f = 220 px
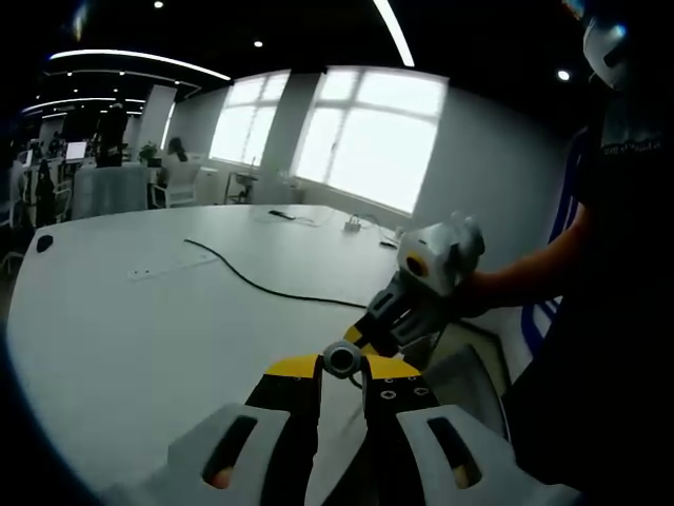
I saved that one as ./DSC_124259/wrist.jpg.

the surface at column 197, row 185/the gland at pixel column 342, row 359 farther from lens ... surface at column 197, row 185
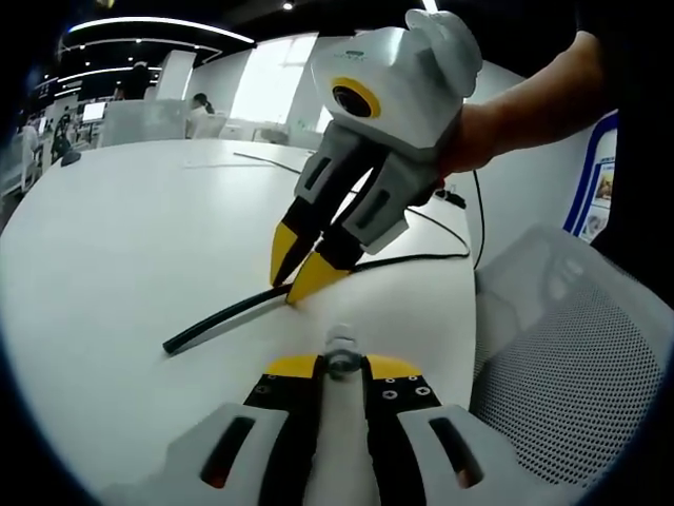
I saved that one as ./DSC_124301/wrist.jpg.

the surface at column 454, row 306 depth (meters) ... 0.24
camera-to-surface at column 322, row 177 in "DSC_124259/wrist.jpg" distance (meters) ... 2.89
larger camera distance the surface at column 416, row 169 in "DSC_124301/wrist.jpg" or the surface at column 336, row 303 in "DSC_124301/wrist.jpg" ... surface at column 336, row 303 in "DSC_124301/wrist.jpg"
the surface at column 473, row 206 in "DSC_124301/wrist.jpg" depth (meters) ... 2.05
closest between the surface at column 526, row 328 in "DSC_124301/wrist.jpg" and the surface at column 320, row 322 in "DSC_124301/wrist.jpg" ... surface at column 320, row 322 in "DSC_124301/wrist.jpg"
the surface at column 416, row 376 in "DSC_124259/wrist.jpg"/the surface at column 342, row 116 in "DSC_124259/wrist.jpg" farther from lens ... surface at column 342, row 116 in "DSC_124259/wrist.jpg"
